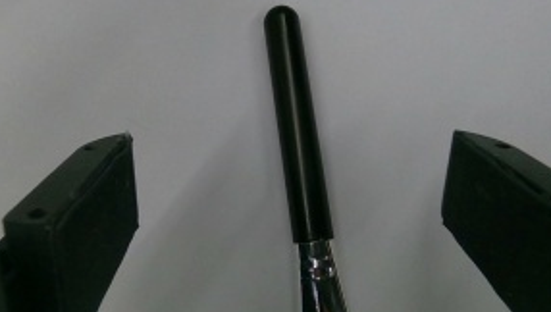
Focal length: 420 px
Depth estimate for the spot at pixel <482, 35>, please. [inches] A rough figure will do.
Estimated at 5 in.
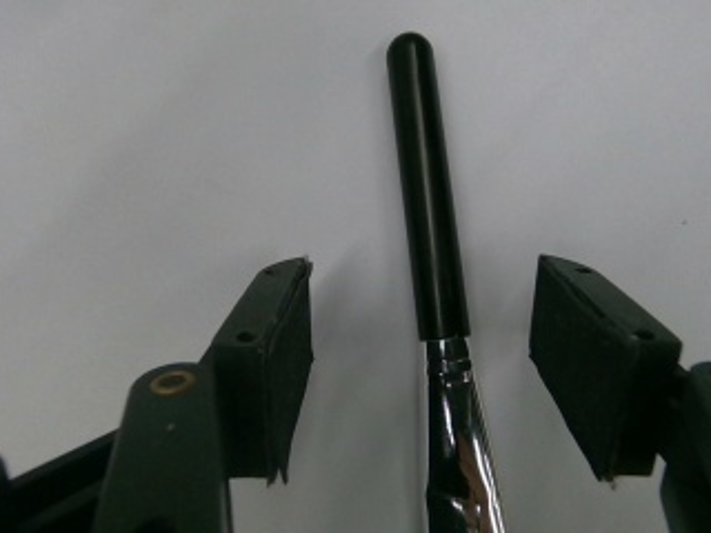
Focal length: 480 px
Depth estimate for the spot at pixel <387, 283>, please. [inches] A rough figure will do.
Estimated at 5 in.
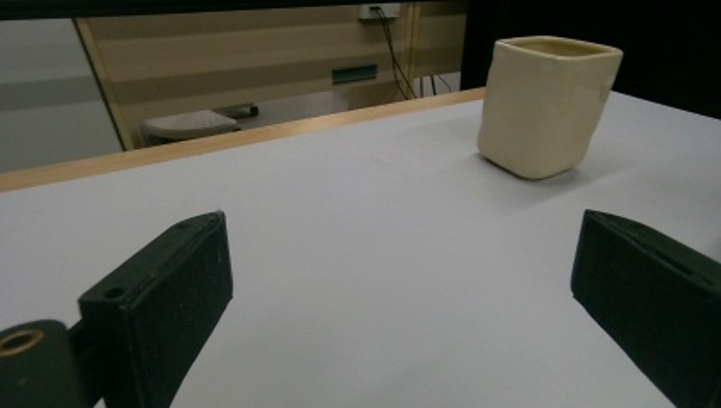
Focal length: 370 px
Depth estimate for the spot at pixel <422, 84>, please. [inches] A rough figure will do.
Estimated at 69 in.
